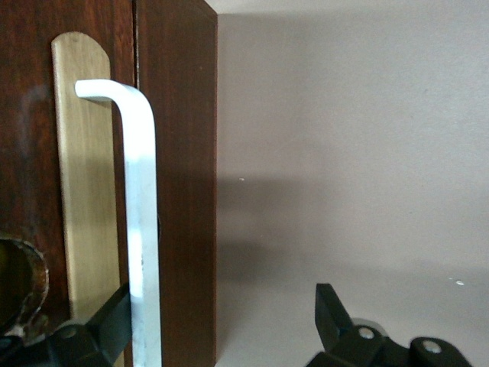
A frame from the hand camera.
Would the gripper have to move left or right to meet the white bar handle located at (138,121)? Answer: left
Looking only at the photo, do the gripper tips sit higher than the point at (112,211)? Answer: no
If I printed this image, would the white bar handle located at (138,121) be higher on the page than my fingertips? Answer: yes
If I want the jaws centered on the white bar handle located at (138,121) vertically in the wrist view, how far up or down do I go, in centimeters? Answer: up 9.2 cm
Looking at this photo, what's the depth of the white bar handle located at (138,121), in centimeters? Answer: 12.1 cm
